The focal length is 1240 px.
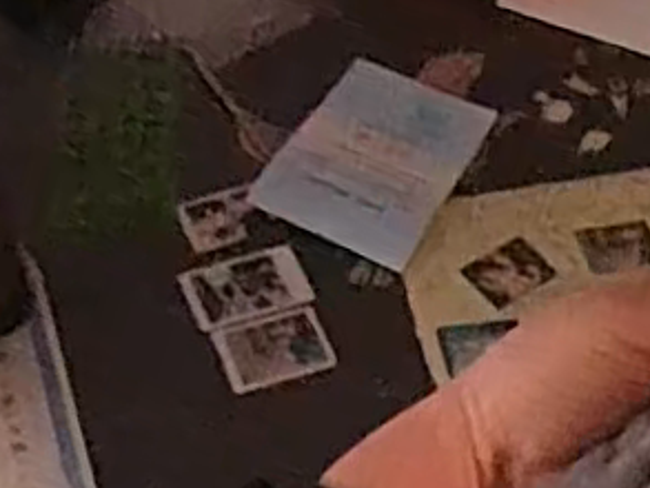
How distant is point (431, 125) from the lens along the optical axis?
1.039m

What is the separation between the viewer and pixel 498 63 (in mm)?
1110

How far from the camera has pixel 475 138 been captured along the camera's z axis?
1.037m

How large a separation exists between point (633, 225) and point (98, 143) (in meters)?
0.430

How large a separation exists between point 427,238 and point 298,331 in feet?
0.432

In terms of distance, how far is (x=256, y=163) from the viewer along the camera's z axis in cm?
101.3

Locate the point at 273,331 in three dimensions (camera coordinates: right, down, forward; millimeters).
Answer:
(-36, 64, 898)

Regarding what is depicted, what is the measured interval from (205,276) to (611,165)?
14.06 inches

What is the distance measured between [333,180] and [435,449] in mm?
656

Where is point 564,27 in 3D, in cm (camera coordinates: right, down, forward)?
(22.3, -20.0, 114.2)

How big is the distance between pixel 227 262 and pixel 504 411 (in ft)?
2.029

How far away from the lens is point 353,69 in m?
1.087

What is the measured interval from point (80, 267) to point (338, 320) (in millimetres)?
198

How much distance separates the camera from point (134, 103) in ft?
3.386

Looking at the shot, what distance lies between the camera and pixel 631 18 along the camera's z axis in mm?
1143

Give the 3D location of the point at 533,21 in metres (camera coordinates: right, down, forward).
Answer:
(0.194, -0.206, 1.143)

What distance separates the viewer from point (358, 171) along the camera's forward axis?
0.994m

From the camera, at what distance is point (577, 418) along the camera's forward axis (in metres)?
0.331
